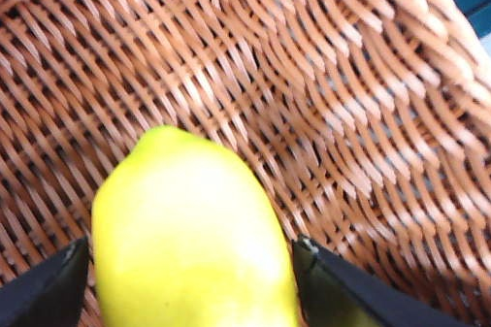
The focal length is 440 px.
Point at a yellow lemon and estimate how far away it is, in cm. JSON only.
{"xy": [191, 308], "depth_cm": 10.8}
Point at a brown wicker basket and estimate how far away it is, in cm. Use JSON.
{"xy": [311, 74], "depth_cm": 15.2}
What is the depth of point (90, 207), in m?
0.162
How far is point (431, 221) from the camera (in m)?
0.145
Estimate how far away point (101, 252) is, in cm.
11.7
